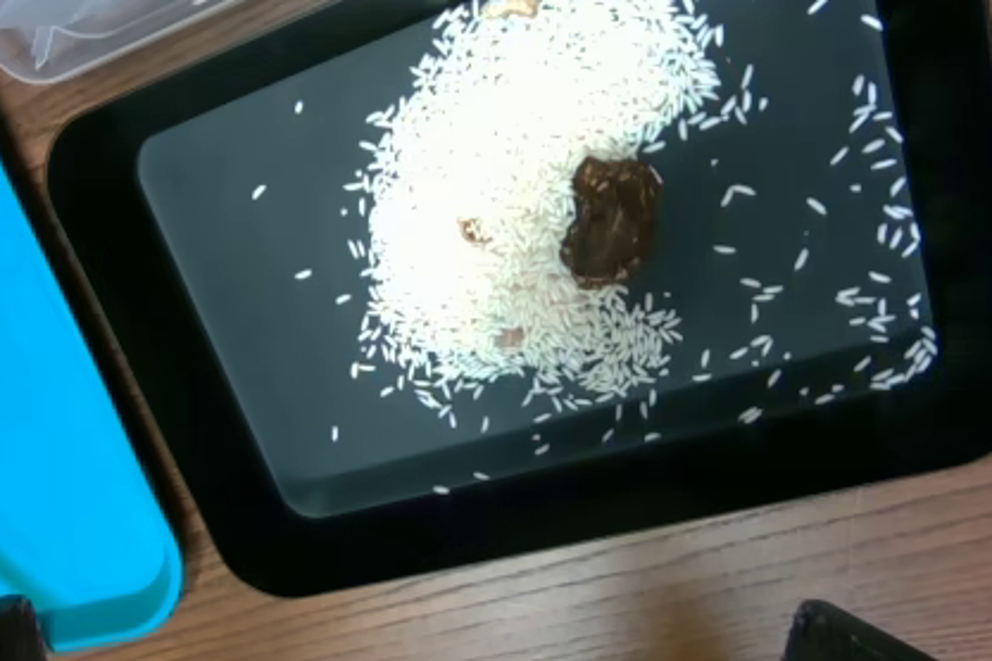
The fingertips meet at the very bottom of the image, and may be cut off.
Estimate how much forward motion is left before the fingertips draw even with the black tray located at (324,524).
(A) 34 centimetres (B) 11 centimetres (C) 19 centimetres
C
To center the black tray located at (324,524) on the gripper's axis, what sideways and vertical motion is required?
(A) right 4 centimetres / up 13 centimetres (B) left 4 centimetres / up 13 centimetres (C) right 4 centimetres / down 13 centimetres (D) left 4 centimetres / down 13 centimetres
D
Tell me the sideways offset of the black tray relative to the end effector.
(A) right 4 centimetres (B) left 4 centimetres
B
